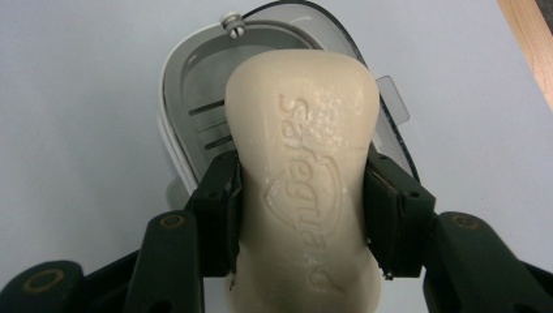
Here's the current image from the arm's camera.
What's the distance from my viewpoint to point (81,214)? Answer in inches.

5.7

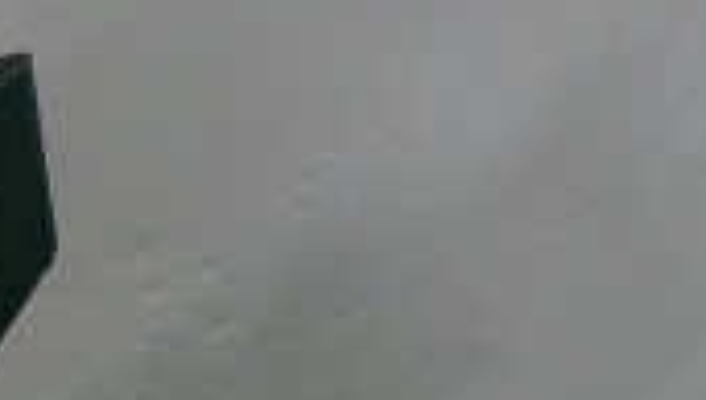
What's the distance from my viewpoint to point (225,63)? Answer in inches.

6.1

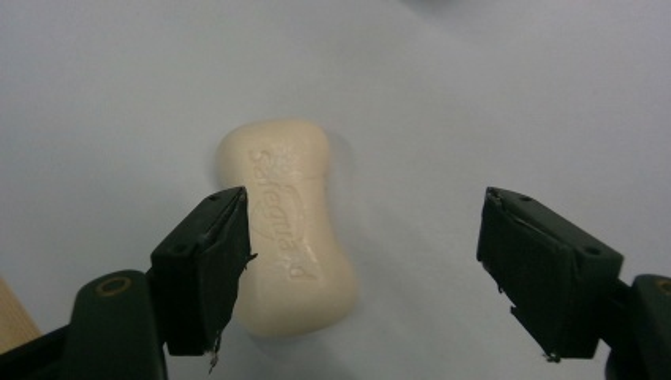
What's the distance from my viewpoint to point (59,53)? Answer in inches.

7.1

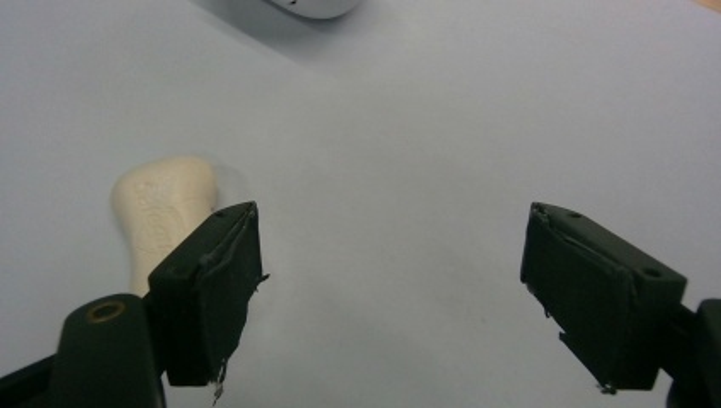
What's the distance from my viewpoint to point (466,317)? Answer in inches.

7.4

